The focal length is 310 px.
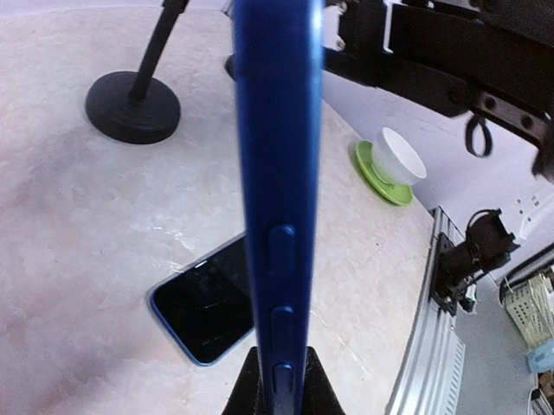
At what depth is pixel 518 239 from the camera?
0.364 m

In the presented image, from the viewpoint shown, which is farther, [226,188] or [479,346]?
[479,346]

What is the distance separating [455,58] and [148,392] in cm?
25.8

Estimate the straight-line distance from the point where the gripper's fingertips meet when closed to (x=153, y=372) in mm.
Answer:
137

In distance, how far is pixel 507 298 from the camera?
0.605 m

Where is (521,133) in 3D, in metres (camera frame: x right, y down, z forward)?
(0.104, -0.032, 0.099)

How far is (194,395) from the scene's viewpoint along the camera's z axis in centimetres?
18.4

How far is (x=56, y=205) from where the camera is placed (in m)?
0.201

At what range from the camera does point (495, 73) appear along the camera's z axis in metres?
0.092

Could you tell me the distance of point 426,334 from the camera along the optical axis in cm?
36.8

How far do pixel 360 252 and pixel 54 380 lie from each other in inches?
14.09

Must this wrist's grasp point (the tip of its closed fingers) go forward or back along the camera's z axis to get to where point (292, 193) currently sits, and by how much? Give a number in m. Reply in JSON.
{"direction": "back", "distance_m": 0.052}

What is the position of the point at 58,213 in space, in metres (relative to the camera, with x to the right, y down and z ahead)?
(-0.174, 0.004, 0.199)

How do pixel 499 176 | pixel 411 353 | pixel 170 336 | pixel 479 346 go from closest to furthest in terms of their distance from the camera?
pixel 170 336 → pixel 411 353 → pixel 479 346 → pixel 499 176

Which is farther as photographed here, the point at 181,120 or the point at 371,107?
the point at 371,107

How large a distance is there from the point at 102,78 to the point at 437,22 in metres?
0.330

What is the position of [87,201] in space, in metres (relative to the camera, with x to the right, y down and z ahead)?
(-0.158, -0.005, 0.220)

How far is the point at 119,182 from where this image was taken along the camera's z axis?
0.248 m

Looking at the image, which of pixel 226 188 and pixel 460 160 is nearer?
pixel 226 188

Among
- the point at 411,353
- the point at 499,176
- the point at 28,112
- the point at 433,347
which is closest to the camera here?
the point at 28,112

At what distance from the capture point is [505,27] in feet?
0.255

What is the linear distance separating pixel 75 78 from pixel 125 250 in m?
0.226

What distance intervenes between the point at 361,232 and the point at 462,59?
32.8 centimetres

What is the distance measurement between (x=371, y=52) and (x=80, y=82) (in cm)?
32.0

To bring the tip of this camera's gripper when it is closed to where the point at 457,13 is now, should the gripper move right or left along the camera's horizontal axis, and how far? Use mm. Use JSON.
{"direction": "right", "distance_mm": 78}

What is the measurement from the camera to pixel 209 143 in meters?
0.345

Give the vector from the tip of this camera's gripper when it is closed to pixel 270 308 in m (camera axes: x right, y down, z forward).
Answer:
(-0.003, -0.033, -0.042)
